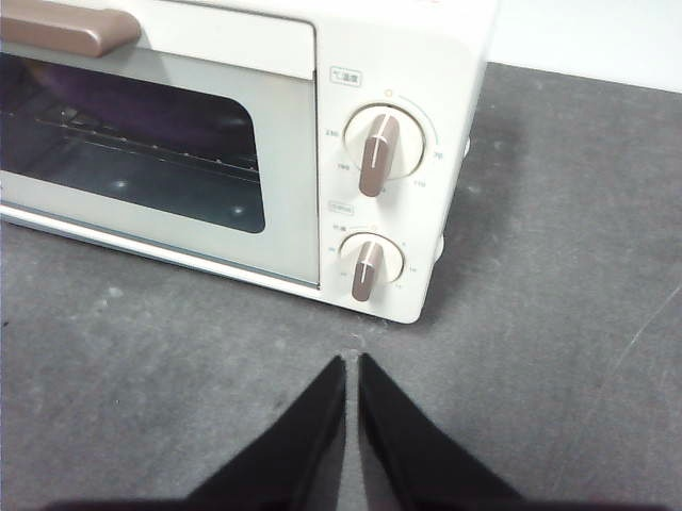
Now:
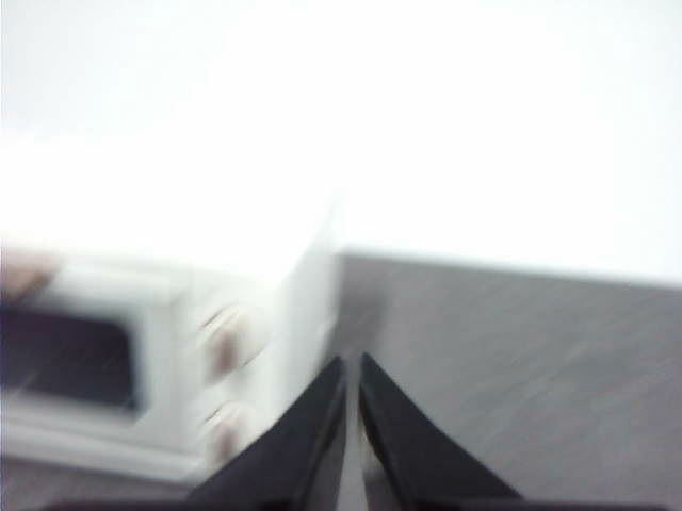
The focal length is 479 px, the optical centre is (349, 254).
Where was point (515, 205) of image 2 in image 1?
out of view
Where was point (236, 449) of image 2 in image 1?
[367, 287]
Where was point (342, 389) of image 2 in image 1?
on the gripper
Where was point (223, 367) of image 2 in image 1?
[369, 185]
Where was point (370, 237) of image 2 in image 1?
[508, 43]
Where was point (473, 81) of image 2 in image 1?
out of view
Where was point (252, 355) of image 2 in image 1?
[406, 171]
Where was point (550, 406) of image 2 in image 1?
out of view
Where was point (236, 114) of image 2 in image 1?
out of view
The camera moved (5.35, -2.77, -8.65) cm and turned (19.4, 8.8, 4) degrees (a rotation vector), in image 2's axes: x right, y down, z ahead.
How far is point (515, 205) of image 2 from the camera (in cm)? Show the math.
Same point in image 1: out of view, so can't triangulate
Estimated depth ≈ 71.2 cm
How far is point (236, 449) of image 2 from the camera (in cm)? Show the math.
Same point in image 1: (367, 287)
Lens distortion: small
Corrected for the turn = (367, 287) rotated by (-19.4, -8.8, -4) degrees = (299, 463)
Parallax in x = 299 - 236 = 63 px
Pixels from centre = 299 - 349 = -50 px
Depth = (focal length × move right - pixels from centre × move ahead) / parallax = (479 × 5.35 - (-50) × (-8.65)) / 63 = (2562.65 - 432.5) / 63 = 2130.15 / 63 = 33.8 cm
